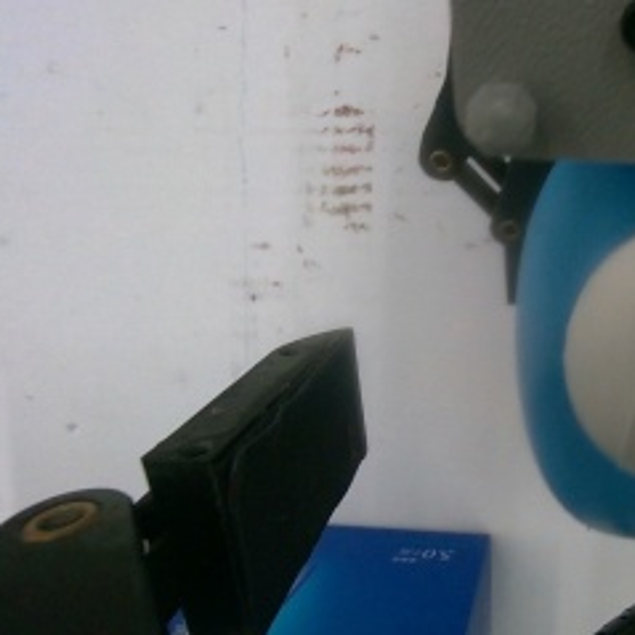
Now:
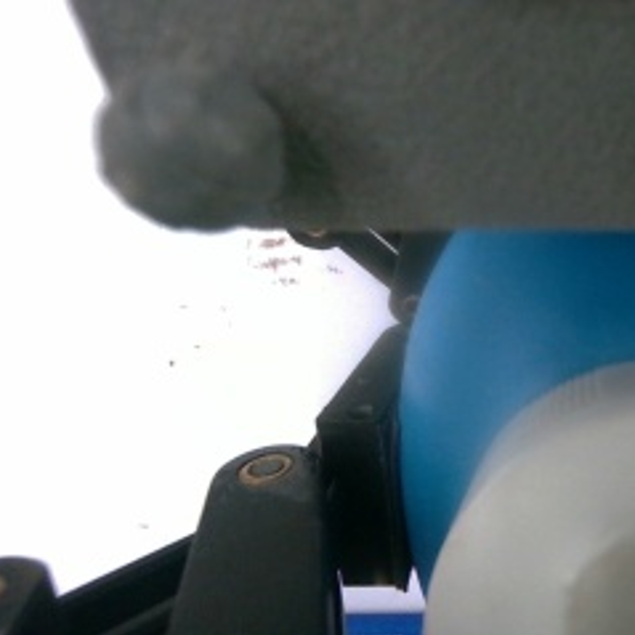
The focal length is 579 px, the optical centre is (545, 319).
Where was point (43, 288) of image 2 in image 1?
[140, 226]
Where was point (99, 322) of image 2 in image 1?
[188, 259]
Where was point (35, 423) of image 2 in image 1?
[135, 348]
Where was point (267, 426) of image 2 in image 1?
hidden
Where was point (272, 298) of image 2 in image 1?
[343, 243]
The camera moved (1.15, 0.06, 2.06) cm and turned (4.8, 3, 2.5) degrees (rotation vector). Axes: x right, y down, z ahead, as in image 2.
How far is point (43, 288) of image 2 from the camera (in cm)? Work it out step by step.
Match in image 1: (140, 226)
Lens distortion: small
With the camera's turn undone = (140, 226) rotated by (-4.8, -3, -2.5) degrees = (94, 291)
Disparity in x = 94 - 43 = 51 px
Pixels from centre = 94 - 545 = -451 px
Depth = (focal length * move right - pixels from centre * move ahead) / disparity = (579 * 1.15 - (-451) * 2.06) / 51 = (665.85 - (-929.06)) / 51 = 1594.91 / 51 = 31.3 cm
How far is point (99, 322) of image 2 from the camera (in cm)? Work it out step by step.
Match in image 1: (188, 259)
Lens distortion: small
With the camera's turn undone = (188, 259) rotated by (-4.8, -3, -2.5) degrees = (145, 323)
Disparity in x = 145 - 99 = 46 px
Pixels from centre = 145 - 545 = -400 px
Depth = (focal length * move right - pixels from centre * move ahead) / disparity = (579 * 1.15 - (-400) * 2.06) / 46 = (665.85 - (-824)) / 46 = 1489.85 / 46 = 32.4 cm
